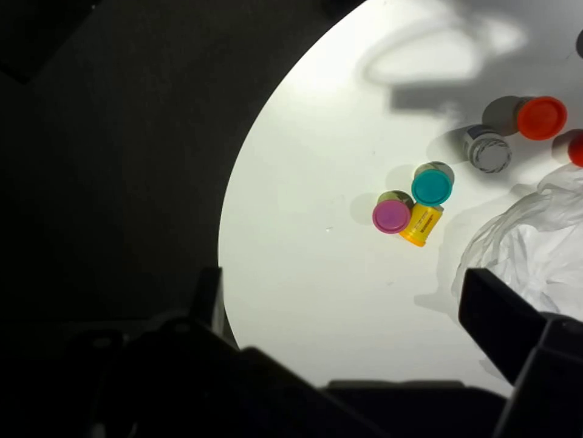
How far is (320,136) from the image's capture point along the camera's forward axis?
0.66 metres

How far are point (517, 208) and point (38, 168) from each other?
1.73 meters

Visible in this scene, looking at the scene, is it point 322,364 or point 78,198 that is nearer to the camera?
point 322,364

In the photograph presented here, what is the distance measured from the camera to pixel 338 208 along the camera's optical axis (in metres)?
0.70

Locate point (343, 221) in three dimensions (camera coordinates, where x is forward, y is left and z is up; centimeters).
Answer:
(71.1, -8.1, -0.4)

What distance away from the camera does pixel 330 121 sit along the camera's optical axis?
65.1 centimetres

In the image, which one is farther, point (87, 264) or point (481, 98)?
point (87, 264)

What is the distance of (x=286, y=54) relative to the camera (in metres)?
1.39

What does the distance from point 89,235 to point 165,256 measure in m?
0.34

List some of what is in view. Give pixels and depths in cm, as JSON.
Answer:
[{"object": "round white table", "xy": [319, 305], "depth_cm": 78.3}, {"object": "yellow tub", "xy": [423, 220], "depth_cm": 64.2}]

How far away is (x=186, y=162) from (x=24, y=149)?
2.264 ft

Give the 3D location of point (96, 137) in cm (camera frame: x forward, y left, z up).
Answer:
(162.4, 72.9, 30.6)

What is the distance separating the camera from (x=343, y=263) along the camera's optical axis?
2.432ft

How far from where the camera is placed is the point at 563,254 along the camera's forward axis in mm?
660

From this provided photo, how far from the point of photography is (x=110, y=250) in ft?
6.01

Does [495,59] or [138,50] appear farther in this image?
[138,50]

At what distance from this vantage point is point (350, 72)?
61.9cm

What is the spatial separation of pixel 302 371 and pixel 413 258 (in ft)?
1.04
